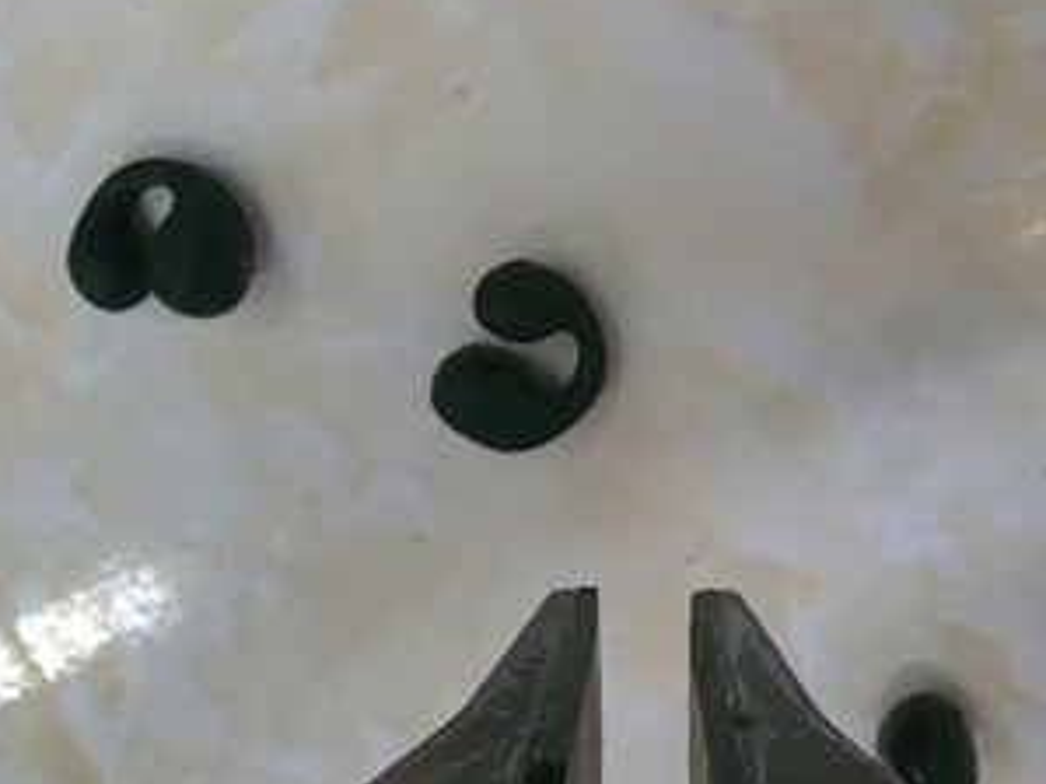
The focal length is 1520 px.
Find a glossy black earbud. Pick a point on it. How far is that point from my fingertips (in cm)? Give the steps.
Where the fingertips would meet: pixel (646, 622), depth ≈ 14.9 cm
Glossy black earbud: pixel (495, 400), depth ≈ 21.5 cm
Ahead = object depth − fingertip depth = 21.5 − 14.9 = 6.6 cm
Right of the fingertips ≈ -2.3 cm
Down from the fingertips ≈ -2.2 cm
Straight-line distance = √(ahead² + right² + down²) = √(6.6² + (-2.3)² + (-2.2)²) = 7.3 cm
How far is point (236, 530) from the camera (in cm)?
24.0
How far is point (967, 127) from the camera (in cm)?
20.0
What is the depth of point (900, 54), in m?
0.198
